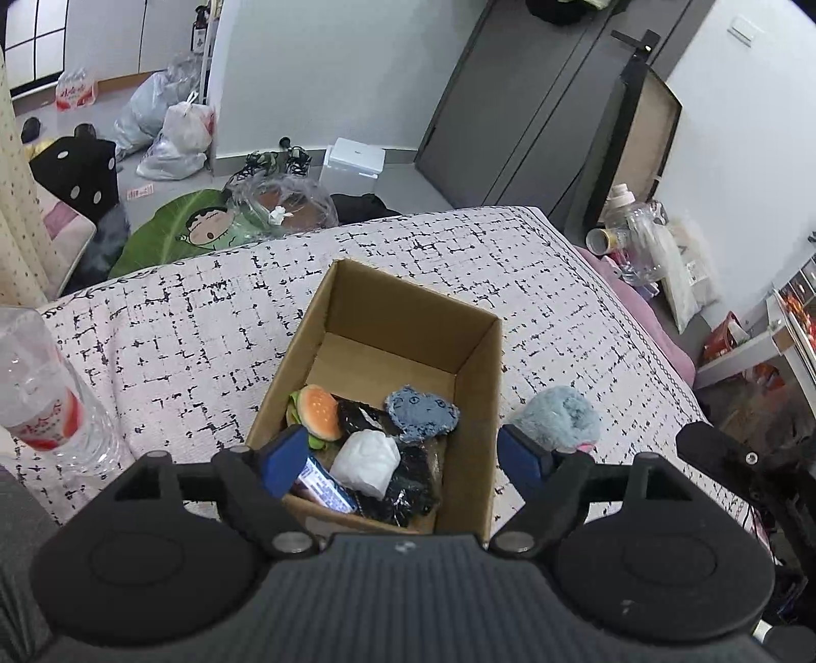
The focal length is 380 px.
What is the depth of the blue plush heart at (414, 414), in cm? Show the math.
Physical size ≈ 5.2 cm
Edge pixels: (393, 424), (447, 400)
Size in the image = √((447 - 393)² + (424 - 400)²) = 59 px
Distance from the camera = focal length × physical size / size in the image = 380 × 5.2 / 59 = 33.5 cm
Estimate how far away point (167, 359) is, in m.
0.292
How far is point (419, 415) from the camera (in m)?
0.313
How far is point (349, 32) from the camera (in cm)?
94.2
